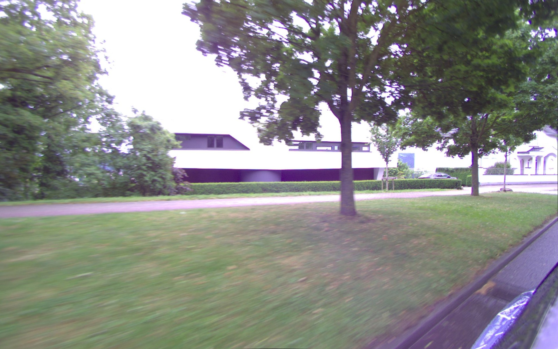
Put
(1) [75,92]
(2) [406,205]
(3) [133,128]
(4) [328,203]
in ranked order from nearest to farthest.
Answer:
(2) [406,205]
(4) [328,203]
(1) [75,92]
(3) [133,128]

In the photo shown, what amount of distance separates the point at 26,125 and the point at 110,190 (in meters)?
5.14

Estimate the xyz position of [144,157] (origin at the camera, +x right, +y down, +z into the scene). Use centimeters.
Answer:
(-677, -67, 1498)

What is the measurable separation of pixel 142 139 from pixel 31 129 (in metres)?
6.61

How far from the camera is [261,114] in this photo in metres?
6.59

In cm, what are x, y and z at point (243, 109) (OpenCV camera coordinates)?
(-71, -134, 653)

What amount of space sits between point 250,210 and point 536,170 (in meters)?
42.7

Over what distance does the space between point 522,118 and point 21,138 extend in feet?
90.8

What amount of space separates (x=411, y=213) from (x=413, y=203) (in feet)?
9.24

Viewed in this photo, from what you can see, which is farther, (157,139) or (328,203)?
(157,139)

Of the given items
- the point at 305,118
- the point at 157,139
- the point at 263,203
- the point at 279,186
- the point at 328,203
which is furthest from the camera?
the point at 279,186

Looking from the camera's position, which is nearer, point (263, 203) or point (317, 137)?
point (317, 137)

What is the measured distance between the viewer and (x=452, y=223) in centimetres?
662

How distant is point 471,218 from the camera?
23.7ft

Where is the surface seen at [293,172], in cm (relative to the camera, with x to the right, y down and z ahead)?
(232, 18, 3685)

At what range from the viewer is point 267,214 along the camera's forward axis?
7.12m

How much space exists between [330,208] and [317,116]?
2593 millimetres

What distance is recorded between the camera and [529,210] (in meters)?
8.71

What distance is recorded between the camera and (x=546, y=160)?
3578 centimetres

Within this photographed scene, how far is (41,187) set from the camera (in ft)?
65.1

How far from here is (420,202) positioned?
425 inches

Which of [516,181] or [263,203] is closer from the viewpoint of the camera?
[263,203]

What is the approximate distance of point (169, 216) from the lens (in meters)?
6.92
